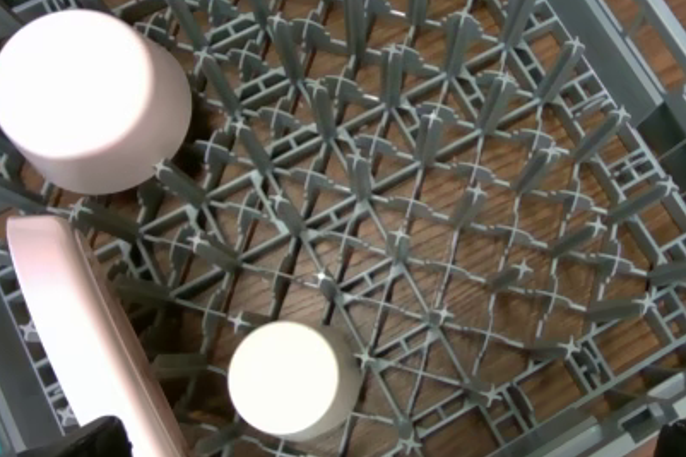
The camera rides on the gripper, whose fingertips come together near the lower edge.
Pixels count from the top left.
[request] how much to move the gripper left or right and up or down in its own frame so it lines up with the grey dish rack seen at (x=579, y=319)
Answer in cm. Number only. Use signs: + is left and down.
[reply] (-13.1, 14.0)
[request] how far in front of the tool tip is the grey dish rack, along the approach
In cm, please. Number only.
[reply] 27.1
